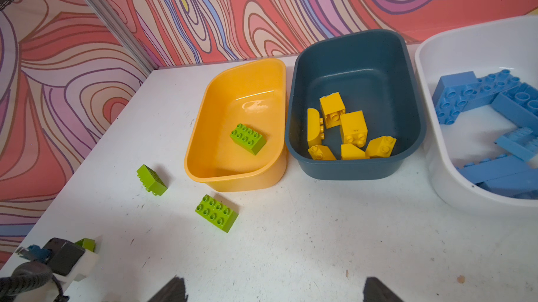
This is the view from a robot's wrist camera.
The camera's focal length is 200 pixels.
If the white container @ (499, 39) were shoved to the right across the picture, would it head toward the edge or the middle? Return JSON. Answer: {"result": "the edge"}
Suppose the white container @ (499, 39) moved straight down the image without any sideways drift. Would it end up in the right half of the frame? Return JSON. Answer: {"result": "yes"}
